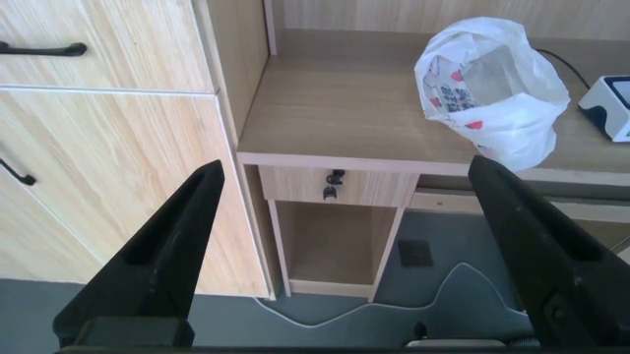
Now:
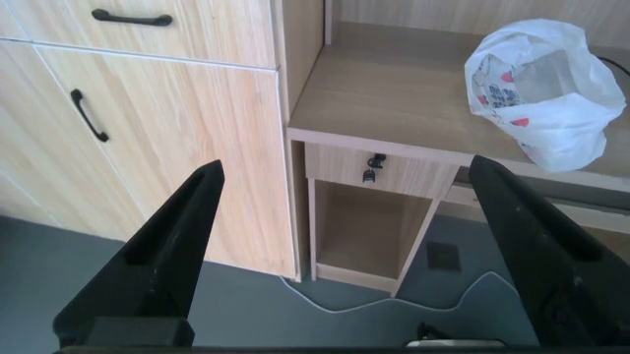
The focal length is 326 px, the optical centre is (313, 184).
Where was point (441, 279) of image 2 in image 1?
[415, 277]
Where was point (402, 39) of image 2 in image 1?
[350, 44]
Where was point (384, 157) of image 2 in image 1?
[343, 173]
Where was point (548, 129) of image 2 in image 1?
[502, 131]
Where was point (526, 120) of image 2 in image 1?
[480, 123]
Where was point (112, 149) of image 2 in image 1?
[43, 192]
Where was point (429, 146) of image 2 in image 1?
[387, 157]
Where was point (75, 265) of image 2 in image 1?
[20, 318]
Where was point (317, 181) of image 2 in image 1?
[277, 202]
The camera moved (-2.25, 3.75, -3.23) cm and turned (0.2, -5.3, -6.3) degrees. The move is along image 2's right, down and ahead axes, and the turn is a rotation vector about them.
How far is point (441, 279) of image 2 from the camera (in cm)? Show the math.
Match in image 1: (415, 277)
Lens distortion: small
With the camera's turn undone = (415, 277) rotated by (-0.2, 5.3, 6.3) degrees = (438, 294)
Shift in y = 294 - 279 = 15 px
Pixels from centre = 294 - 184 = 110 px
Depth = (focal length · move down - pixels from centre · move ahead) / shift = (326 · 3.75 - 110 · (-3.23)) / 15 = (1222.5 - (-355.3)) / 15 = 1577.8 / 15 = 105.2 cm
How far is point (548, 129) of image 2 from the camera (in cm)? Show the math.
Match in image 1: (502, 131)
Lens distortion: small
With the camera's turn undone = (502, 131) rotated by (-0.2, 5.3, 6.3) degrees = (550, 153)
Shift in y = 153 - 129 = 24 px
Pixels from centre = 153 - 184 = -31 px
Depth = (focal length · move down - pixels from centre · move ahead) / shift = (326 · 3.75 - (-31) · (-3.23)) / 24 = (1222.5 - 100.13) / 24 = 1122.37 / 24 = 46.8 cm
